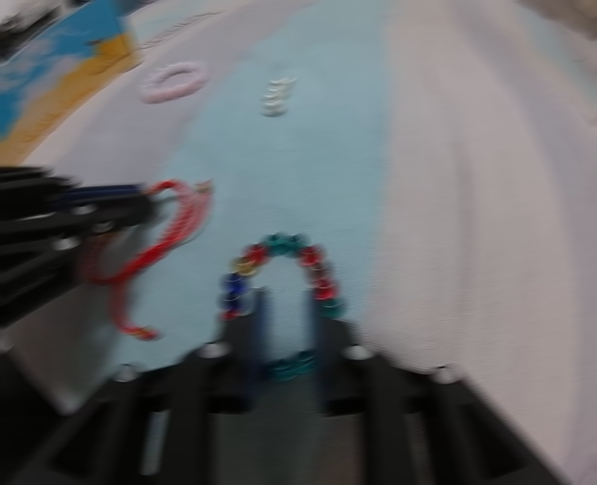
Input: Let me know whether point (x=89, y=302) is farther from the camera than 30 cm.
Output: no
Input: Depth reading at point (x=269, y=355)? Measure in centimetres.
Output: It's 11.5 cm away.
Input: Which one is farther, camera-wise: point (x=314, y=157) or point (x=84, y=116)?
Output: Point (x=84, y=116) is further.
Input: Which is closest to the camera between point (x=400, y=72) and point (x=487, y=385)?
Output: Point (x=487, y=385) is closer to the camera.
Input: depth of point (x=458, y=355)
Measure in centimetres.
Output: Around 10.4 cm.
